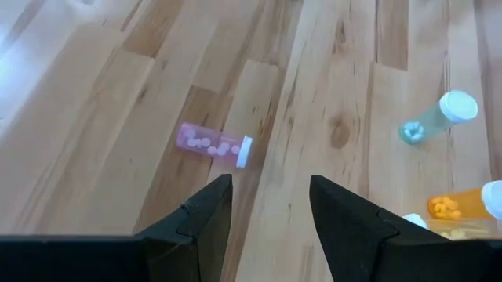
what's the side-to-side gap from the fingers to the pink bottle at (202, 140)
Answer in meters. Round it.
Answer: My estimate is 0.06 meters to the left.
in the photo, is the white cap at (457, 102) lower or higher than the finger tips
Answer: The white cap at (457, 102) is higher in the photo.
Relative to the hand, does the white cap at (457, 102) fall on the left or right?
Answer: Easy: right.
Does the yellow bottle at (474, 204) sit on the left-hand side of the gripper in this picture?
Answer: no
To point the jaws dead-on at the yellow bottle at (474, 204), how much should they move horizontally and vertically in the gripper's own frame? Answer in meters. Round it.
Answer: You'd move 0.16 meters to the right and 0.05 meters down.
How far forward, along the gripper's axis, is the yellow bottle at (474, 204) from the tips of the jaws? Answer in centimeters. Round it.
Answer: 7 centimeters forward.
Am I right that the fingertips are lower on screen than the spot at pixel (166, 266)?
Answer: No.
